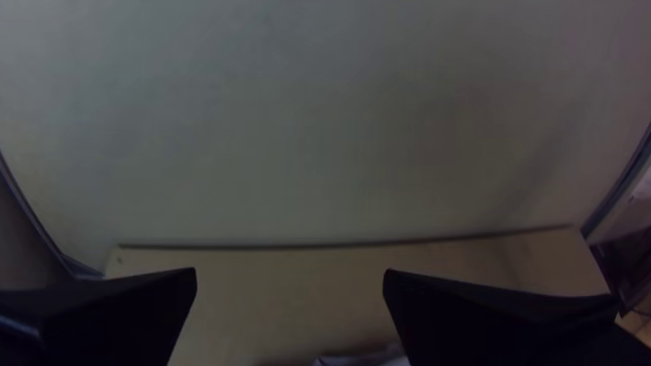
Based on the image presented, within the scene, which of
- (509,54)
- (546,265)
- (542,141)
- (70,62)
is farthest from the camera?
(546,265)

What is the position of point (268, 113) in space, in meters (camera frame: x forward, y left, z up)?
(0.395, 0.072, 0.089)

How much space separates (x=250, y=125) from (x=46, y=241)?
49.6 centimetres

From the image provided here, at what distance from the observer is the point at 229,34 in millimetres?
316

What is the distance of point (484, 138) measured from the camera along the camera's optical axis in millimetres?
485

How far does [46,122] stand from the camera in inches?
12.32

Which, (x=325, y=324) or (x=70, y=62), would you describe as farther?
(x=325, y=324)

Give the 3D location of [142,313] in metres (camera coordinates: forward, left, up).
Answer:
(0.064, 0.044, -0.032)

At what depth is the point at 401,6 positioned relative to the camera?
1.074ft

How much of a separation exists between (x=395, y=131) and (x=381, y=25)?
16.0 cm

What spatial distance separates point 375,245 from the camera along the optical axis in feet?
1.992

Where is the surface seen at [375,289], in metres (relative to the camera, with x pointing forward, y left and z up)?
(0.528, -0.090, -0.183)

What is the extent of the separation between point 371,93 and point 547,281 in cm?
62.0

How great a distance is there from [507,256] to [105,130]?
0.810 metres

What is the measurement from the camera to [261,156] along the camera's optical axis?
17.27 inches

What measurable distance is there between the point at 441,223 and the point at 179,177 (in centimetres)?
49.8

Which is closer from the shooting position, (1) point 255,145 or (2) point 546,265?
(1) point 255,145

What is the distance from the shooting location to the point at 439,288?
7.5 centimetres

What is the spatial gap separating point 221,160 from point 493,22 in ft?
1.411

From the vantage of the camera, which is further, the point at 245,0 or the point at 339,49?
the point at 339,49

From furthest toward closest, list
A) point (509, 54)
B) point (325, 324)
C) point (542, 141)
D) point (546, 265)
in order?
point (546, 265), point (542, 141), point (325, 324), point (509, 54)

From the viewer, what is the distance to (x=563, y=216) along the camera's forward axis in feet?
2.335

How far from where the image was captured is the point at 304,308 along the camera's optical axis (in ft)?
1.572
